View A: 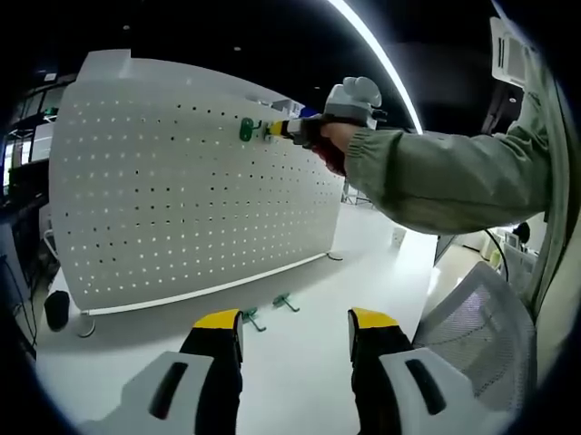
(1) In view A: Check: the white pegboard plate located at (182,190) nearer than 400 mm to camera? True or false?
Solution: true
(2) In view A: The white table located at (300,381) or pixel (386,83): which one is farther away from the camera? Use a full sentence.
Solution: Between the white table located at (300,381) and pixel (386,83), the more distant from the lens is pixel (386,83).
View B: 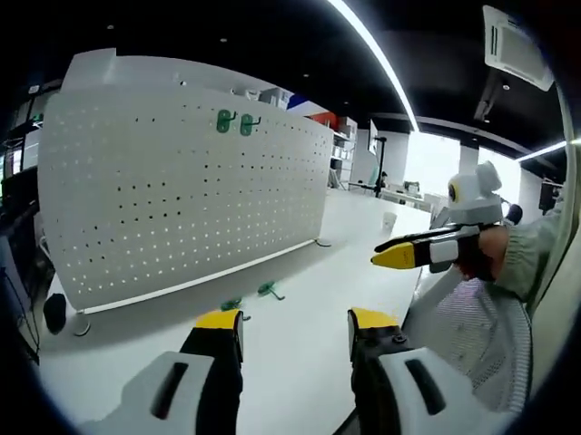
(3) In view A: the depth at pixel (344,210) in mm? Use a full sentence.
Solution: Pixel (344,210) is at a depth of 1601 mm.
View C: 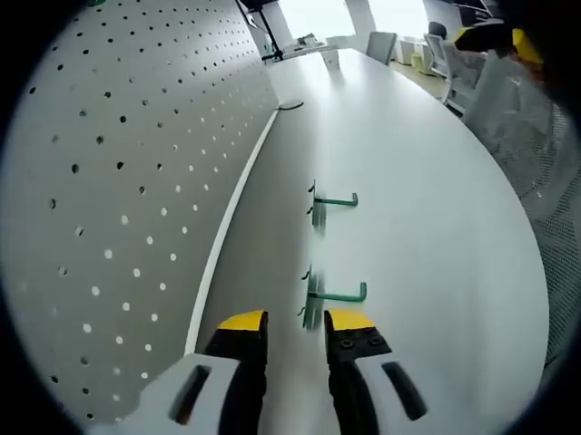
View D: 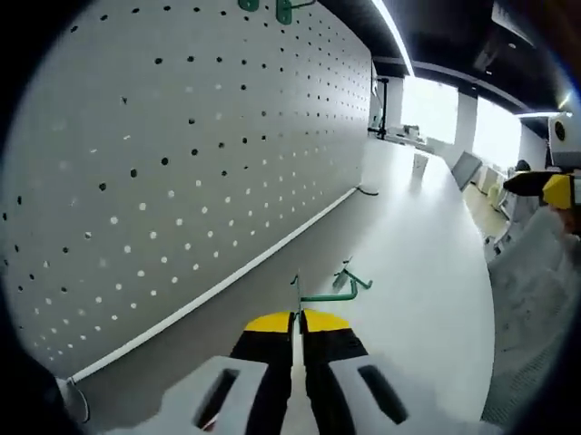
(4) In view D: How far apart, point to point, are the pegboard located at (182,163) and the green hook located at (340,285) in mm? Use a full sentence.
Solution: Measured point to point, the pegboard located at (182,163) and the green hook located at (340,285) are 207 mm apart.
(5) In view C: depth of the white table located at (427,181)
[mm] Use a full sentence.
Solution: The white table located at (427,181) appears at a camera distance of 159 mm.
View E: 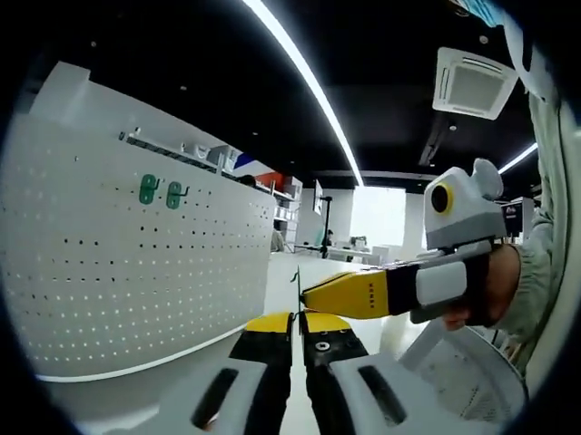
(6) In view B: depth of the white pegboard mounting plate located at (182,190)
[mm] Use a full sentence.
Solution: The estimated depth of the white pegboard mounting plate located at (182,190) from the camera is 277 mm.
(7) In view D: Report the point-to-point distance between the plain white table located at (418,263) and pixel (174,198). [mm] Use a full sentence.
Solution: The 3D distance between the plain white table located at (418,263) and pixel (174,198) comes to 315 mm.
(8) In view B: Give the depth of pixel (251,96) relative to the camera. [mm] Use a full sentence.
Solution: Seen from the camera, pixel (251,96) lies at a depth of 2347 mm.
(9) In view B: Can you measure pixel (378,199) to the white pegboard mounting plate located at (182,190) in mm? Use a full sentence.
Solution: distance from pixel (378,199) to the white pegboard mounting plate located at (182,190) is roughly 1889 mm
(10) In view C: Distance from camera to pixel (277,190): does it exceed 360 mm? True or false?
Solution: false
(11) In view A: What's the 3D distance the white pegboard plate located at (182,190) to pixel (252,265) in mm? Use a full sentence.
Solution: The distance of the white pegboard plate located at (182,190) from pixel (252,265) is about 223 mm.
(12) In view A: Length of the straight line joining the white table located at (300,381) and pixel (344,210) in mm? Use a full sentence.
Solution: The Euclidean distance from the white table located at (300,381) to pixel (344,210) measures 1506 mm.
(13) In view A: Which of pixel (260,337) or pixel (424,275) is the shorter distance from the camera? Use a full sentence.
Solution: Between pixel (260,337) and pixel (424,275), the one that comes first in depth is pixel (260,337).
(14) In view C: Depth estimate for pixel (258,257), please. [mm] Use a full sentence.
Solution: Relative to the camera, pixel (258,257) sits at a depth of 167 mm.
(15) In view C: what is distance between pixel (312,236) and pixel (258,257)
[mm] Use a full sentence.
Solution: Between pixel (312,236) and pixel (258,257), the distance is 52 mm.
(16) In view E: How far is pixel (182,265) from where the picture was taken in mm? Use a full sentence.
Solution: Looking through the camera, pixel (182,265) is about 291 mm away.
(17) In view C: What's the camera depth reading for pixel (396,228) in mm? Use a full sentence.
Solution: From where the picture was taken, pixel (396,228) is about 143 mm away.
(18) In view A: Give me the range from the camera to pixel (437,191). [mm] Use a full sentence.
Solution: The camera is separated from pixel (437,191) by 144 mm.
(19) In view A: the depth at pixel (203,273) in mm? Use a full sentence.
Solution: Pixel (203,273) appears at a camera distance of 324 mm.
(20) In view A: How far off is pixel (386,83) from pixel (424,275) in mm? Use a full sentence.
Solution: Measured in 3D, the distance from pixel (424,275) to pixel (386,83) is 3370 mm.
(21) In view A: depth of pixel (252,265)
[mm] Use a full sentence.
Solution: The z-distance from the camera to pixel (252,265) is 409 mm.
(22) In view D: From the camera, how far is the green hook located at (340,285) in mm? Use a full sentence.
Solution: The camera sees the green hook located at (340,285) at a depth of 216 mm.
